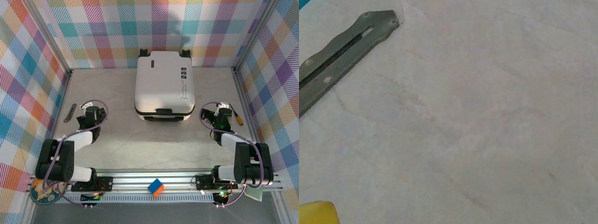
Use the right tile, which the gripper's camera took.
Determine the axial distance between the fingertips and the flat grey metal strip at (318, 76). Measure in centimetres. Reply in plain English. The fingertips would come level with the flat grey metal strip at (318, 76) after a forward move of 12.2 centimetres.
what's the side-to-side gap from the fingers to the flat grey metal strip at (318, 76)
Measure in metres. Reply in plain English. The lateral move that lines the hand up with the flat grey metal strip at (318, 76) is 0.115 metres left.
